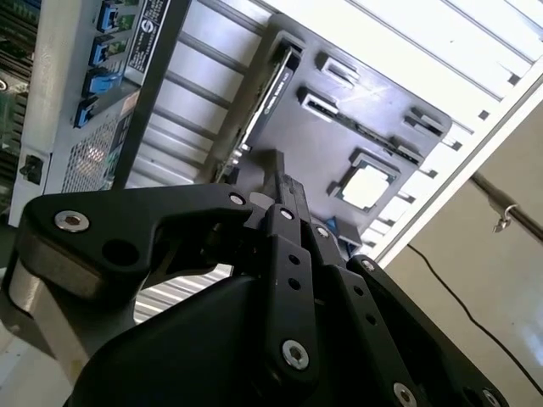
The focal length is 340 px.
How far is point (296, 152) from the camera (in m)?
0.370
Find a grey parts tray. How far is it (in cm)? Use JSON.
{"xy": [310, 103], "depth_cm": 32.3}
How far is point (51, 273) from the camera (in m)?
0.065
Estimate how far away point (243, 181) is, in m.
0.390
